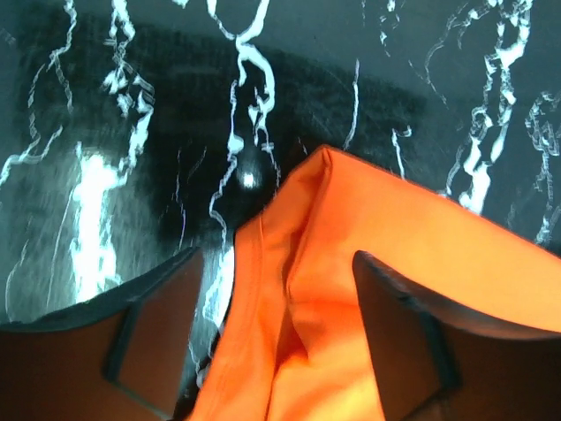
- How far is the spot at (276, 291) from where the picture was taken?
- roughly 17.7 centimetres
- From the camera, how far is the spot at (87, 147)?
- roughly 14.0 centimetres
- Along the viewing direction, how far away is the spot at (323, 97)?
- roughly 15.8 centimetres
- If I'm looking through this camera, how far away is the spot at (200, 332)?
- roughly 18.0 centimetres
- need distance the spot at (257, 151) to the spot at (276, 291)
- roughly 7.1 centimetres
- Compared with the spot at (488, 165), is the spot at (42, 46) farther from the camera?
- no
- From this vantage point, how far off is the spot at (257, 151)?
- roughly 15.8 centimetres
